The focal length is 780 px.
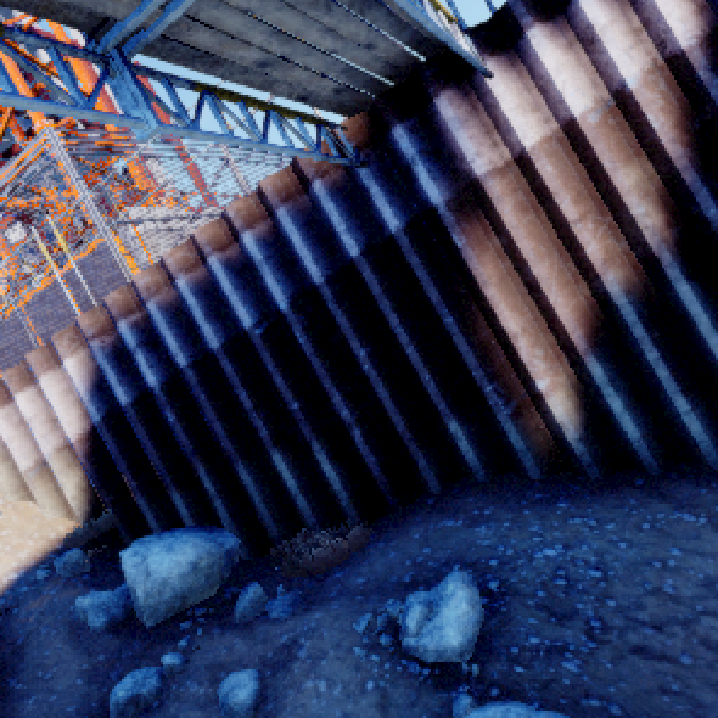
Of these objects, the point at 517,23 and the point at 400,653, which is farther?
the point at 517,23

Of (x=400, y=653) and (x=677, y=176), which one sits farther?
(x=677, y=176)

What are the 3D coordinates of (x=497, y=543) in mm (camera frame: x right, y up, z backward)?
(1207, -1621, -6899)

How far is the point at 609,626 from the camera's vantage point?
5.80 metres

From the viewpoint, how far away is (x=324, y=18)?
18.2 feet

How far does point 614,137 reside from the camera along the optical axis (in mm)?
7078

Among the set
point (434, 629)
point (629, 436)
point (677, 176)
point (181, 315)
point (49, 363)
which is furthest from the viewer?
point (49, 363)

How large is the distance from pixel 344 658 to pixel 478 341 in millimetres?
3335

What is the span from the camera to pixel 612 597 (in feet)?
19.9

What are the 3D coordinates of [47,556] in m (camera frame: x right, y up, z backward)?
(-3.75, -2.36, -9.23)

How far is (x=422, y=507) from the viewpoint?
8.01m

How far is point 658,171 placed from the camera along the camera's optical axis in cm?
704

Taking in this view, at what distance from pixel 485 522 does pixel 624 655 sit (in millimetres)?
1943

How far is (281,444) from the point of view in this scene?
8.75 metres

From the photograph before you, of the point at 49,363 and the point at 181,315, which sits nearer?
the point at 181,315

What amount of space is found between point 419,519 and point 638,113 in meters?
4.28

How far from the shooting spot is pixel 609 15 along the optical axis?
22.6ft

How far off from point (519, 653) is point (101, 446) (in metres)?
6.18

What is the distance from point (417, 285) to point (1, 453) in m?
6.29

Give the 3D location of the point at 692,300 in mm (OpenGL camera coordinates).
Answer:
(2939, 520, -7001)

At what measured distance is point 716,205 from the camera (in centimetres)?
682

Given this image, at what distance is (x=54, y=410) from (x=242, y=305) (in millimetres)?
3097

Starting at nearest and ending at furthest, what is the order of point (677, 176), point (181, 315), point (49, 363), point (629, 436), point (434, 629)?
point (434, 629), point (677, 176), point (629, 436), point (181, 315), point (49, 363)
